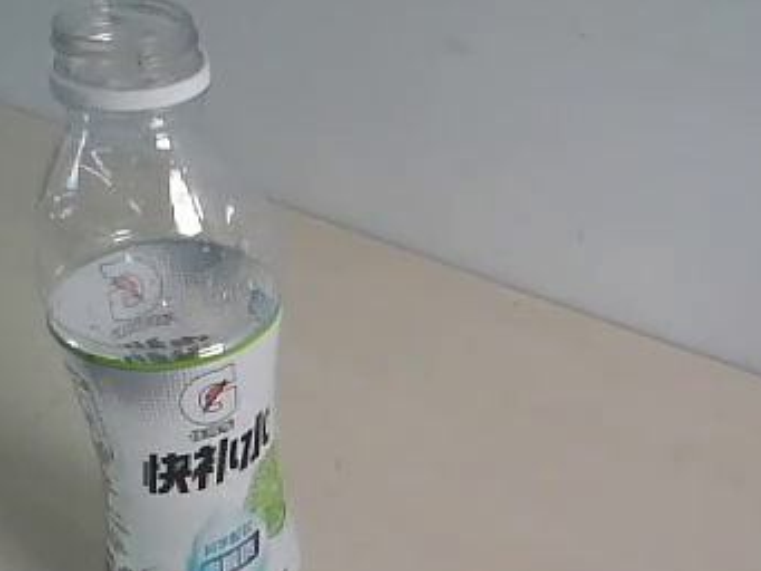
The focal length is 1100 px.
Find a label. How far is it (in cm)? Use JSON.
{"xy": [204, 554], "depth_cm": 35.7}
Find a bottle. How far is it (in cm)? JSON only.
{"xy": [155, 262], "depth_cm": 27.7}
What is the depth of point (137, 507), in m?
0.338
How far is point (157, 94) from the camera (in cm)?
25.1
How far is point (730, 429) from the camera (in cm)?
53.9
